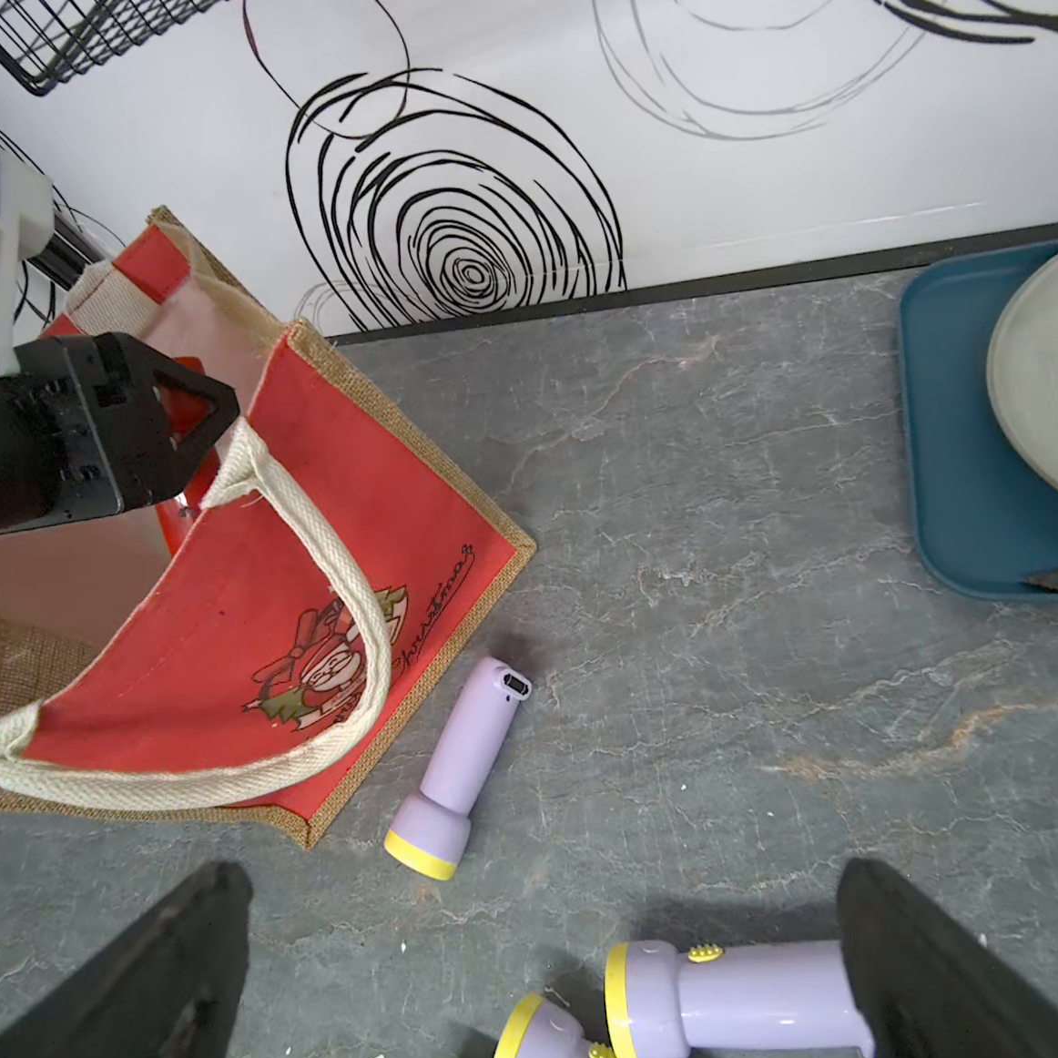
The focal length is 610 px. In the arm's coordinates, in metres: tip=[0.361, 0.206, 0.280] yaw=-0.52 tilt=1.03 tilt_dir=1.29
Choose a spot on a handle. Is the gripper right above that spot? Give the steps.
Handle: pixel (375, 644)
Spot straight below the gripper: (740, 912)
Offset right in the picture ≈ -0.137 m
Offset up in the picture ≈ 0.101 m
Picture right, in the arm's axes = (cos(yaw), sin(yaw)) = (cos(-0.52), sin(-0.52)) = (0.868, -0.497)
Picture up, in the arm's axes = (-sin(yaw), cos(yaw)) = (0.497, 0.868)
Move = offset right * picture right + offset up * picture up = -0.137 * (0.868, -0.497) + 0.101 * (0.497, 0.868) = (-0.069, 0.156) m
Goal = tip + move = (0.361, 0.206) + (-0.069, 0.156) = (0.292, 0.362) m
Length of the move = sqrt((-0.069)^2 + 0.156^2) = 0.171 m
Lined up (within 0.02 m)? 0.171 >= 0.02, so no
